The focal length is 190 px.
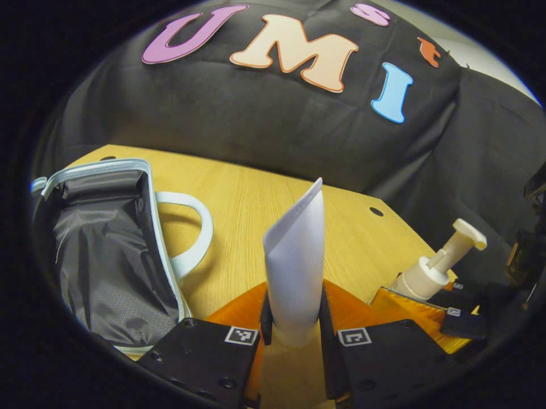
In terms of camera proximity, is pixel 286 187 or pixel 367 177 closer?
pixel 286 187

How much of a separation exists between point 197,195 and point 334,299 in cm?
30.4

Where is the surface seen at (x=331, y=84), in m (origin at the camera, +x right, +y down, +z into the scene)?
(0.149, -0.392, 0.392)

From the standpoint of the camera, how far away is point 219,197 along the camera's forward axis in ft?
1.122

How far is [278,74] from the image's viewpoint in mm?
370

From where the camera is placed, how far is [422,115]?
43.8 centimetres

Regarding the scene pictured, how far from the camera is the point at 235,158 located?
524 millimetres

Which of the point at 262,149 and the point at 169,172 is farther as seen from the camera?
the point at 262,149

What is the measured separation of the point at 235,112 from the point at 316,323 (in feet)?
1.717

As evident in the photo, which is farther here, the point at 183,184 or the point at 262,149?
the point at 262,149

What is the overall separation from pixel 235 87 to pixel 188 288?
1.654 feet

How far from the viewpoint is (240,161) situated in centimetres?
53.2

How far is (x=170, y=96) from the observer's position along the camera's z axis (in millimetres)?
370

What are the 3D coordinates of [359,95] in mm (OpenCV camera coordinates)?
(247, -382, 413)

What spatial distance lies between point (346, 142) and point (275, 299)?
1.836 ft

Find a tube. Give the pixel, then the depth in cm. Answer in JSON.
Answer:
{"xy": [297, 261], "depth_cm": 7.4}

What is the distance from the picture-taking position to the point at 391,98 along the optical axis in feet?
1.350

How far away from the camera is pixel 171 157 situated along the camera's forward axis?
1.515 ft
